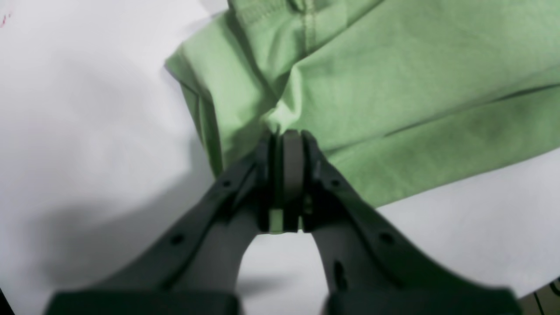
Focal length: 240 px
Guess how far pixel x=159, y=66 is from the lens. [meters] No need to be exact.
0.17 m
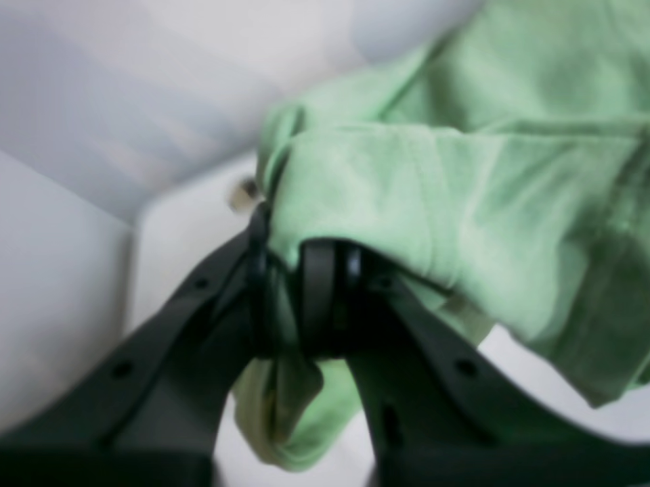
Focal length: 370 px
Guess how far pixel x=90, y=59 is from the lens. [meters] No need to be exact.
0.45 m
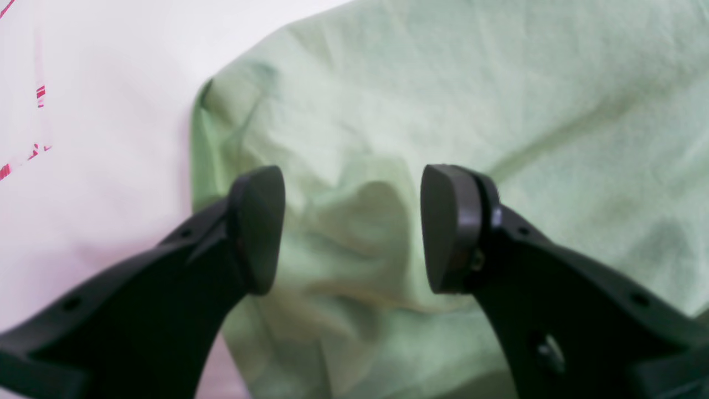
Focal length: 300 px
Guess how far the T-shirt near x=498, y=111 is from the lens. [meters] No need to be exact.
0.15 m
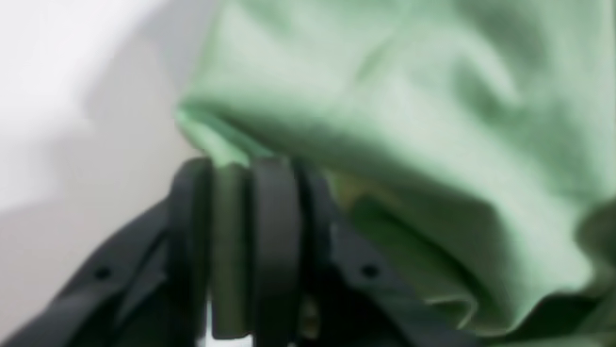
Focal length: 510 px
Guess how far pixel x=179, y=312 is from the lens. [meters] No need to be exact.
0.09 m
